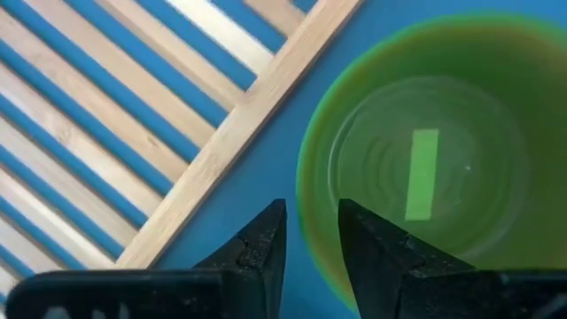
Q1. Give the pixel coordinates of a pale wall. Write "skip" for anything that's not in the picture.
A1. skip

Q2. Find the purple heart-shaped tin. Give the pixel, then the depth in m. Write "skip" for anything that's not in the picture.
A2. skip

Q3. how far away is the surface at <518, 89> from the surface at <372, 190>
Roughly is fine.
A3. 0.07 meters

